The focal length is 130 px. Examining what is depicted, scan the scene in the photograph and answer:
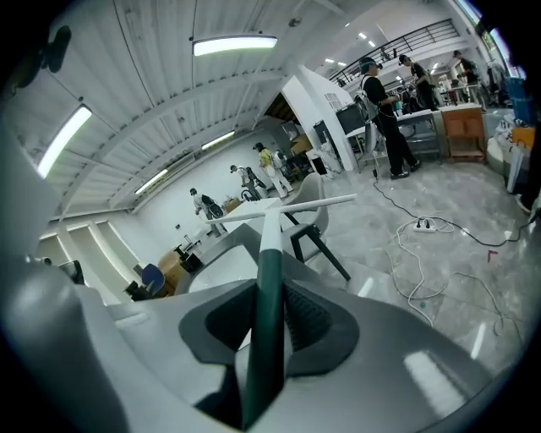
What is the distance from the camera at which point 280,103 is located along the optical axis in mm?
3541

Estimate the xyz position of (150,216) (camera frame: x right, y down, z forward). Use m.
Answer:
(-4.572, 0.000, 3.851)

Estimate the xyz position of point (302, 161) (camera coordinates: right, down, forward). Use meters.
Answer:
(1.044, -1.743, 3.795)

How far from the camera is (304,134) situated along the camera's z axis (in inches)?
137.37

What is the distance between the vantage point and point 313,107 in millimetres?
2915

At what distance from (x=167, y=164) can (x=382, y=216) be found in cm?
538.1

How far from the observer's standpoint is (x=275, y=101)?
3.447m

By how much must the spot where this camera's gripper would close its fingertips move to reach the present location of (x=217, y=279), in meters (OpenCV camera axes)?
(-0.227, 0.232, 0.418)

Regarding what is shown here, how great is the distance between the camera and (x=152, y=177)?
293.7 cm

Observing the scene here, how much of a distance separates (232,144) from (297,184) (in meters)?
3.052

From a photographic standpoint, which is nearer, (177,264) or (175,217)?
(177,264)

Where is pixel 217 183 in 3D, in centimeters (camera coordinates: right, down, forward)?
(-201.1, -128.7, 470.0)

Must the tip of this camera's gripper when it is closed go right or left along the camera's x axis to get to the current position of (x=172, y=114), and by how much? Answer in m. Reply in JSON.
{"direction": "left", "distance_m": 1.941}

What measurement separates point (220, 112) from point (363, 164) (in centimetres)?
392.7

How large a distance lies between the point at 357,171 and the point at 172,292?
4.680m

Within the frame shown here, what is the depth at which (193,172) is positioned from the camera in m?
4.314

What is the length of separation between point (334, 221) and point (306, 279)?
149.6 centimetres

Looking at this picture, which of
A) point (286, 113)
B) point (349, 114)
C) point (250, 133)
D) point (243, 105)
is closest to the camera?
point (349, 114)

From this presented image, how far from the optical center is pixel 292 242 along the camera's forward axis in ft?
2.116

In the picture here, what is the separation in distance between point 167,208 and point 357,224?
565.9 cm

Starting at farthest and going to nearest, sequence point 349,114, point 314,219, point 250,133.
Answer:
point 250,133
point 349,114
point 314,219

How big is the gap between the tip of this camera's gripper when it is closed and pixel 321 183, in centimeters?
71.0

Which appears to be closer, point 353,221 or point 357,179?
point 353,221

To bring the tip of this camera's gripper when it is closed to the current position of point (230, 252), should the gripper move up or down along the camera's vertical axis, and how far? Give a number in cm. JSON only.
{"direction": "down", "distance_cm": 11.5}

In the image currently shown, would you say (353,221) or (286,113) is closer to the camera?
(353,221)

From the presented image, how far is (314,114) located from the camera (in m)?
2.986

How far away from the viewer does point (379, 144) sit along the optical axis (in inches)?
76.66
